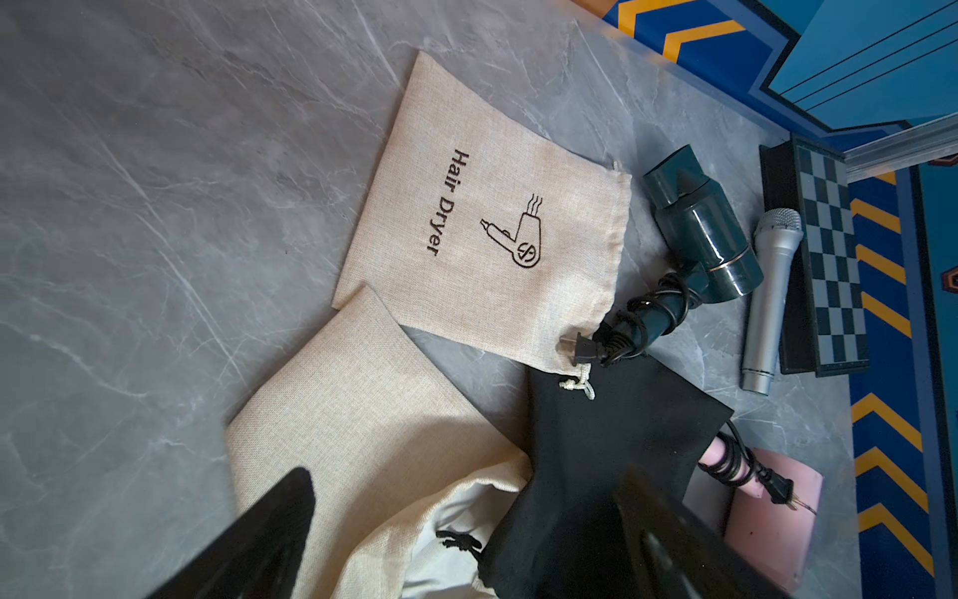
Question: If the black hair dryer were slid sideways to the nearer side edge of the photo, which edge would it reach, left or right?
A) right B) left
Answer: A)

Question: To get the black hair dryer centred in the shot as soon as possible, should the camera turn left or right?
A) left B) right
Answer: B)

